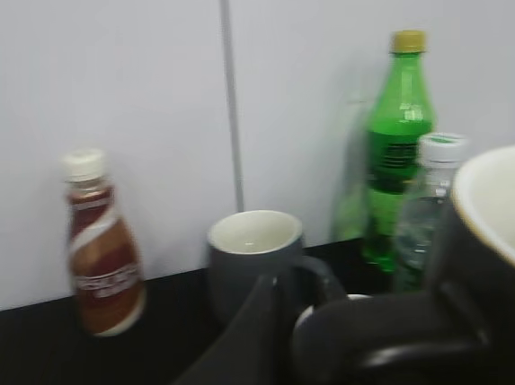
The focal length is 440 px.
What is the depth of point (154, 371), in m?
0.343
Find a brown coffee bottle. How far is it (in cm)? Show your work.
Position in the image: (102, 249)
Edge pixels: (78, 152), (119, 333)
Apparent size = √((119 - 78)² + (333 - 152)²) = 186 px
Actual size ≈ 15.8 cm
Distance from the camera = focal length × actual size / apparent size = 440 × 15.8 / 186 = 37.4 cm
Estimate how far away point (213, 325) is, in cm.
38.8
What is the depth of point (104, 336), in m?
0.381
